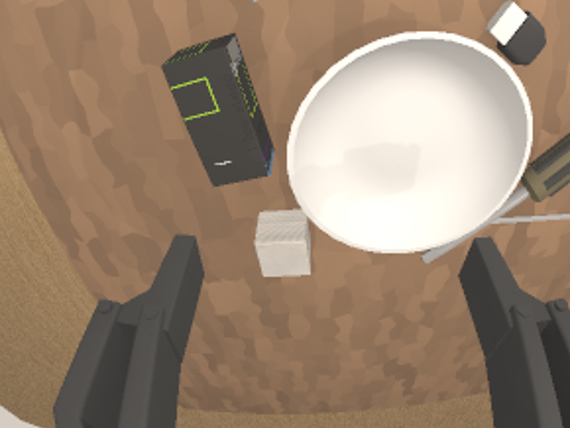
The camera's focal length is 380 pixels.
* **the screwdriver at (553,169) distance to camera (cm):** 17.8
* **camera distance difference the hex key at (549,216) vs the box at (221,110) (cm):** 6.2
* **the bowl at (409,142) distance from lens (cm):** 18.8
